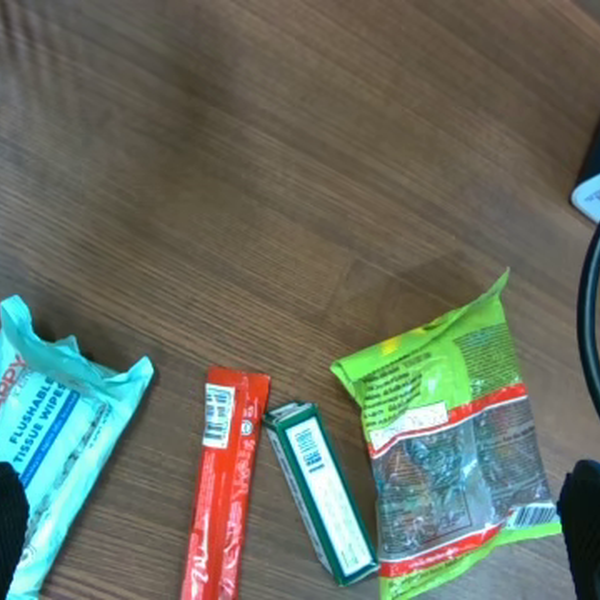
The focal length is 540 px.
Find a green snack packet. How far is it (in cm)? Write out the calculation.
Position in the image: (434, 384)
Endpoints: (421, 326), (472, 566)
Apparent size = √((472 − 421)² + (566 − 326)²) = 245 px
Physical size ≈ 14.3 cm
Distance from the camera = focal length × physical size / apparent size = 540 × 14.3 / 245 = 31.5 cm
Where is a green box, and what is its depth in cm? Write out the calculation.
Position in the image: (300, 442)
Endpoints: (297, 503), (345, 483)
Apparent size = √((345 − 297)² + (503 − 483)²) = 52 px
Physical size ≈ 2.7 cm
Distance from the camera = focal length × physical size / apparent size = 540 × 2.7 / 52 = 28.0 cm
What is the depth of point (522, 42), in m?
0.403
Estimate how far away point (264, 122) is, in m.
0.327
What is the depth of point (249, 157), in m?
0.321
